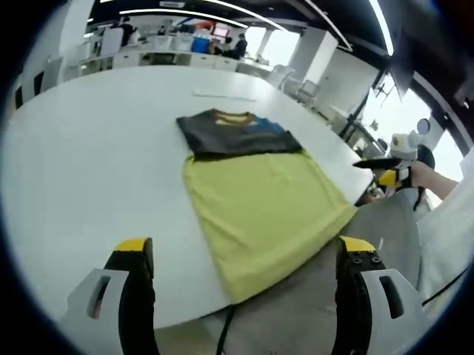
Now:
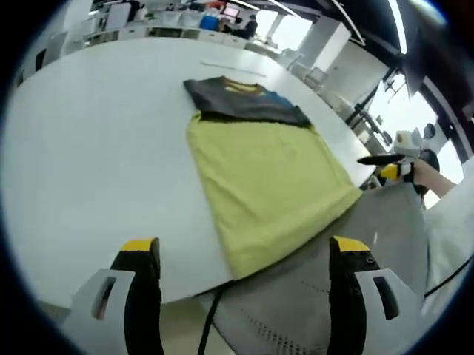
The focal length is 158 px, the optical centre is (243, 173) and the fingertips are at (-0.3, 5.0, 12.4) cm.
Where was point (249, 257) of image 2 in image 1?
[245, 284]
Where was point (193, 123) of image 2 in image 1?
[188, 165]
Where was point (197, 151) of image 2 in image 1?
[192, 192]
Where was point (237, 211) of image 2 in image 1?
[231, 245]
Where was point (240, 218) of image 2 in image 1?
[235, 252]
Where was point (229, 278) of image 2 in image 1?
[227, 303]
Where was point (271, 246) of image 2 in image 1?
[265, 273]
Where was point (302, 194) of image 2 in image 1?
[294, 223]
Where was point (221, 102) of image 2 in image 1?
[212, 139]
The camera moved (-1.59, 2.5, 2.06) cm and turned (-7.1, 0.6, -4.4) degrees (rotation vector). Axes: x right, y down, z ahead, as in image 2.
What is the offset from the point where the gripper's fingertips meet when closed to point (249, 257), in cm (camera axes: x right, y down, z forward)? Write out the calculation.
In image 1: (245, 284)
Lens distortion: too large to triangulate
Estimated depth ≈ 15.1 cm
Right of the camera ≈ 0.6 cm
Down from the camera ≈ 9.0 cm
Offset = (right, down, depth) − fingertips = (0.6, 9.0, 15.1) − (-0.3, 5.0, 12.4) = (0.9, 4.0, 2.7) cm
Would closing now pinch that exact spot? no
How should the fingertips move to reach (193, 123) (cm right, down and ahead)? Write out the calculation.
In image 1: (188, 165)
Lens distortion: too large to triangulate
Estimated depth ≈ 22.6 cm
Right of the camera ≈ -7.7 cm
Down from the camera ≈ -7.7 cm
Offset = (right, down, depth) − fingertips = (-7.7, -7.7, 22.6) − (-0.3, 5.0, 12.4) = (-7.4, -12.7, 10.2) cm
Would closing now pinch that exact spot? no
